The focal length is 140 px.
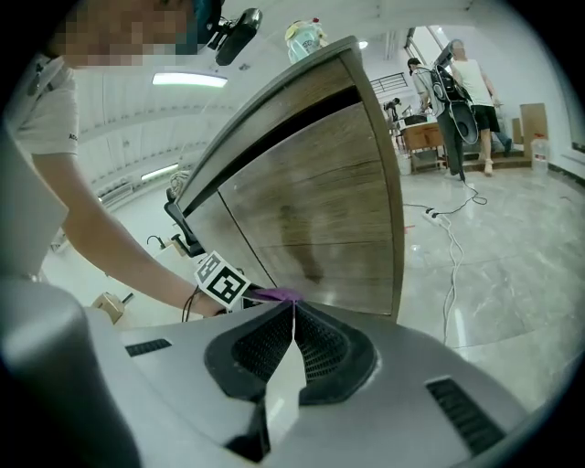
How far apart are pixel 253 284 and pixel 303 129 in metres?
0.336

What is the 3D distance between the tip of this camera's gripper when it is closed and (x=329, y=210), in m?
0.170

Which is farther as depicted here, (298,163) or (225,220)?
(225,220)

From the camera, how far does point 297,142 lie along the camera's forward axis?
0.621 feet

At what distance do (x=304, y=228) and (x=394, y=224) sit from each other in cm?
16.1

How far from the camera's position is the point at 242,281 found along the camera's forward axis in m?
0.239

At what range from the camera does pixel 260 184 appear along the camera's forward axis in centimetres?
26.6

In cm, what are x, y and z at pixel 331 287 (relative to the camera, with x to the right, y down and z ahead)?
(9.9, 13.9, 34.2)

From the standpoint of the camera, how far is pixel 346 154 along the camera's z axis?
0.552ft

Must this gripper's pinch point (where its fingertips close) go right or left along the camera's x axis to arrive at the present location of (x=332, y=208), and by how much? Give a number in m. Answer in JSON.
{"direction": "right", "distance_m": 0.072}

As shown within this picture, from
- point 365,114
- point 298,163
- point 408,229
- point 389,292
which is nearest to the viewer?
point 365,114

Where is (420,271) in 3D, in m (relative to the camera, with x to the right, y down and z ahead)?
(0.629, 0.187, 0.534)

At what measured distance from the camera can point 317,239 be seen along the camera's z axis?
0.278m

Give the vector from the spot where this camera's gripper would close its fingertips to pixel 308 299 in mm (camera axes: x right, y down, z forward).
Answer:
(56, 160, 323)

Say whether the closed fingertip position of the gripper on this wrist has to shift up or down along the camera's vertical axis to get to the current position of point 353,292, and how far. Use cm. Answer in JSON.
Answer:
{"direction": "down", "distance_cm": 9.0}

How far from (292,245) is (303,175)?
0.163 m

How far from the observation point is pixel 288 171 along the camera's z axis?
224mm

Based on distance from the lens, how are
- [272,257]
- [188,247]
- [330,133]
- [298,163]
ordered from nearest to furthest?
[330,133] → [298,163] → [272,257] → [188,247]

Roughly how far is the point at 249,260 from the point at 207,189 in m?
0.267

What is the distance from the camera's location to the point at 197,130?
2.670 metres

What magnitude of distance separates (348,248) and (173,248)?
1984mm

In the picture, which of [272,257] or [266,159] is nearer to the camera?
[266,159]

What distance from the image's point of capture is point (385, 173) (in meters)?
0.157

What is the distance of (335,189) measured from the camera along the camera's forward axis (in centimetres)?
20.5

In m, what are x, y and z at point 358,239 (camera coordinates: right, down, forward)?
(0.116, 0.008, 0.232)

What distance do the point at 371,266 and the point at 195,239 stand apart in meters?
1.663

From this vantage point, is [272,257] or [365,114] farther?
[272,257]
